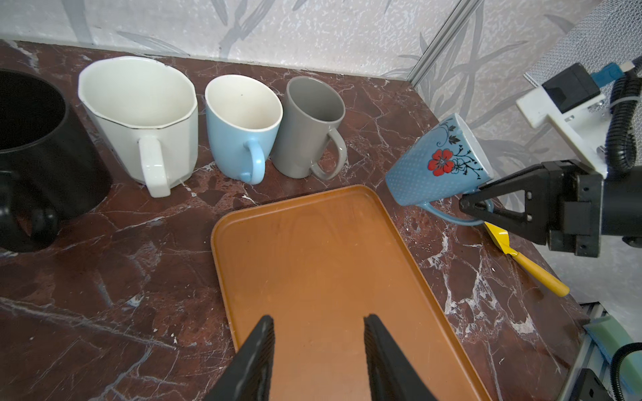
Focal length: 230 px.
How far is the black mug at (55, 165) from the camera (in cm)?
18.7
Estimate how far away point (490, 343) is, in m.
0.35
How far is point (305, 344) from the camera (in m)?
0.25
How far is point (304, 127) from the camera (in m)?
0.28
